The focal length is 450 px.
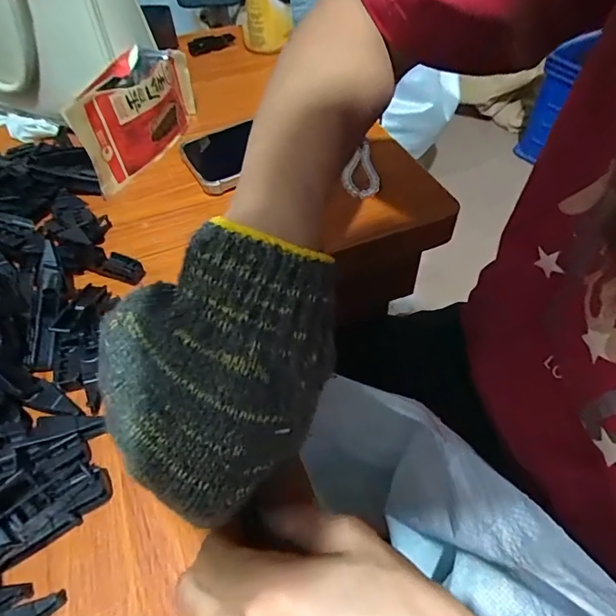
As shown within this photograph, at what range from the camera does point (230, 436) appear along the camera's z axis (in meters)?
0.152

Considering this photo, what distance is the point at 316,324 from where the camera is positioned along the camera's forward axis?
0.164 m

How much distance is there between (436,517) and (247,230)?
0.240m

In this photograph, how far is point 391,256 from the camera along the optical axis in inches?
14.97

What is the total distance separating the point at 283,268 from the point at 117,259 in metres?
0.216

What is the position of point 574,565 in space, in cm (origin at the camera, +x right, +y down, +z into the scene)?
(13.5, 13.0, 22.8)

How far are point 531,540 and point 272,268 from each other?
0.685 feet

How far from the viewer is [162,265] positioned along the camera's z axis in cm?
34.9

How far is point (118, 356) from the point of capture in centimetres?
17.2

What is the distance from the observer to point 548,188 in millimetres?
249

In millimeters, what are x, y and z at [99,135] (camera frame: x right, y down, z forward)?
(-174, -144, 377)

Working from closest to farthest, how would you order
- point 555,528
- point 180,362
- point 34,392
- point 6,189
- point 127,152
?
1. point 180,362
2. point 555,528
3. point 34,392
4. point 6,189
5. point 127,152

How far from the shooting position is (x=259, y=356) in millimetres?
154

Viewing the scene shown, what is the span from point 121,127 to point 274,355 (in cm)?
32.8

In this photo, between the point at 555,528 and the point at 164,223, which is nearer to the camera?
the point at 555,528

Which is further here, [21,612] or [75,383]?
[75,383]

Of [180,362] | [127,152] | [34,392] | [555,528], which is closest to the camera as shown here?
[180,362]

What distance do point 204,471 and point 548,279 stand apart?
233 millimetres

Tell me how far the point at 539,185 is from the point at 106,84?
1.105 ft

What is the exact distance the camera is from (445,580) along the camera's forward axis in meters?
0.346

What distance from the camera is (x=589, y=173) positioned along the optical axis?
0.745 ft

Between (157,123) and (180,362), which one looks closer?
(180,362)

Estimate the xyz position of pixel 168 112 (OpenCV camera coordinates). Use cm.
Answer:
(-13.1, -18.5, 42.5)
